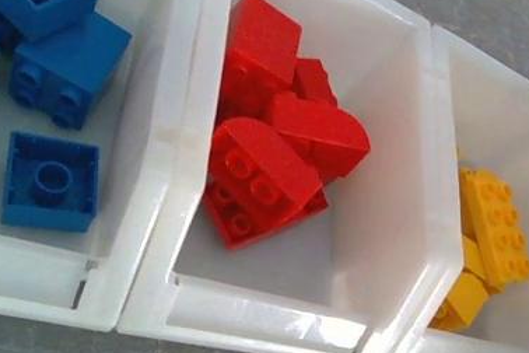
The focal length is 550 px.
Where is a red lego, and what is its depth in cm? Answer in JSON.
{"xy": [325, 133], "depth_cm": 25.1}
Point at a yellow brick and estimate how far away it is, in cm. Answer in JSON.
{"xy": [468, 294], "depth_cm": 31.1}
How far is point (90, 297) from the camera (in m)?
0.192
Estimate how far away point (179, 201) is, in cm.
18.5
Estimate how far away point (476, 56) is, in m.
0.310
